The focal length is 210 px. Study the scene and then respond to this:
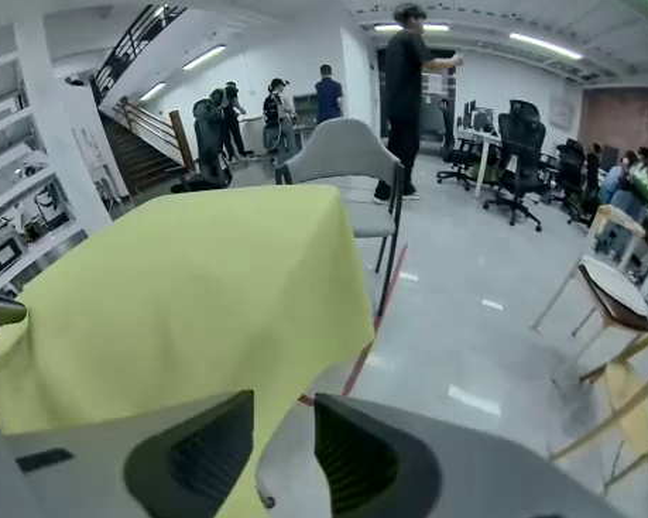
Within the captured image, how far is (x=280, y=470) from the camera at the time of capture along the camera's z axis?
482mm

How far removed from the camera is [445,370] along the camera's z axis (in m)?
0.768

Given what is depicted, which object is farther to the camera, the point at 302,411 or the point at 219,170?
the point at 219,170

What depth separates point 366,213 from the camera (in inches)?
34.41

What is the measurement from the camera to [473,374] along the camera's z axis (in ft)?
2.431

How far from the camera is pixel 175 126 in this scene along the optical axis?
3.126 metres

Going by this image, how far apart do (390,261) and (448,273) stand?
65.2 cm

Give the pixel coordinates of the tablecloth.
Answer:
[182,301]

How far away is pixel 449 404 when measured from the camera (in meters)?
0.649

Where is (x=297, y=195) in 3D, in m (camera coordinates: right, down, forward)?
(-0.050, -0.125, 0.415)

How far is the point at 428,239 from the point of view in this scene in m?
1.635

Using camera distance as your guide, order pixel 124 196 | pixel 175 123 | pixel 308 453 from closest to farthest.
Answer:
1. pixel 308 453
2. pixel 124 196
3. pixel 175 123

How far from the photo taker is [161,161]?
3.470 metres

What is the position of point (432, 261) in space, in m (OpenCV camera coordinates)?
(0.726, 0.004, 1.393)

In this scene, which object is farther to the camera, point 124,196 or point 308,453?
point 124,196

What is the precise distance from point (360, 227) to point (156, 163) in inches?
184.59

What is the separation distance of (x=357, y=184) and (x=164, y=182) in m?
3.355

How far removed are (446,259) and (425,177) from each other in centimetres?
222.0
